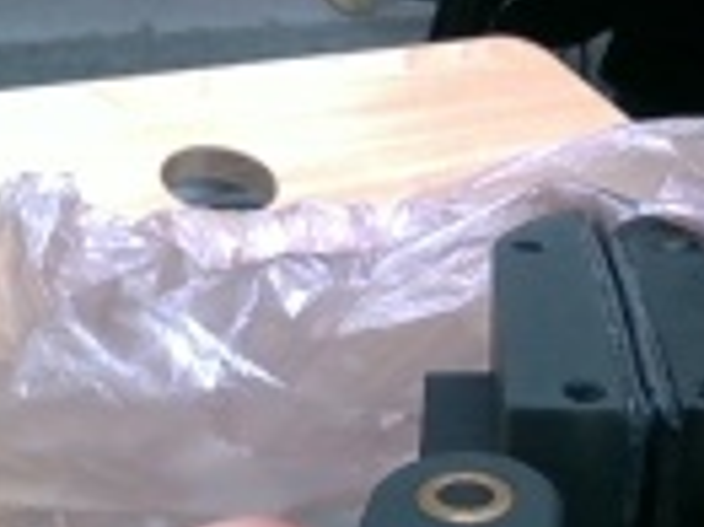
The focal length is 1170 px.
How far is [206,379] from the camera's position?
14.4 centimetres

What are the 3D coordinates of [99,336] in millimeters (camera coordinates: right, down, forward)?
(-30, 9, 149)

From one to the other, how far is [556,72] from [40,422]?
1.813ft

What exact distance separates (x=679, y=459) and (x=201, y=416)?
76 millimetres

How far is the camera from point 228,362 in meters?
0.144

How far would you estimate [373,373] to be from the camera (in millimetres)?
140

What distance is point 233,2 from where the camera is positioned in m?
2.039

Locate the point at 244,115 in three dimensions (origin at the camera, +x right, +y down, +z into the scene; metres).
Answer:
(-0.048, -0.069, 0.557)

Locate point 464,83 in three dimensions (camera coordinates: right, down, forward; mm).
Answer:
(63, -97, 628)

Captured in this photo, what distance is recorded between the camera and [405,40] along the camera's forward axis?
82.36 inches

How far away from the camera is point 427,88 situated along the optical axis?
0.616m

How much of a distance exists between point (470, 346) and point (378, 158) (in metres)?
0.418

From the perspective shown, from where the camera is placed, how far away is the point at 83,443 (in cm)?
14.9

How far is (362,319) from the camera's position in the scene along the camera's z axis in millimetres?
144

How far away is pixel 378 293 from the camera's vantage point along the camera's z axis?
0.480 ft
